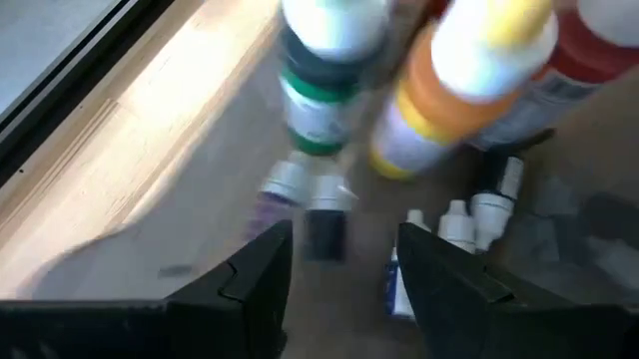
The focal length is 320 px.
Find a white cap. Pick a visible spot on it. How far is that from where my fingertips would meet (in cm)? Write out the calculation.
Where the fingertips would meet: pixel (351, 238), depth ≈ 11.0 cm
White cap: pixel (455, 232), depth ≈ 14.8 cm
Forward = object depth - fingertip depth = 14.8 - 11.0 = 3.8 cm
Right of the fingertips ≈ 5.1 cm
Down from the fingertips ≈ 0.4 cm
Straight-line distance = √(forward² + right² + down²) = √(3.8² + 5.1² + 0.4²) = 6.4 cm
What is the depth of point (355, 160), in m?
0.186
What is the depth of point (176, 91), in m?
0.225
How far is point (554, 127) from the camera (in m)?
0.177
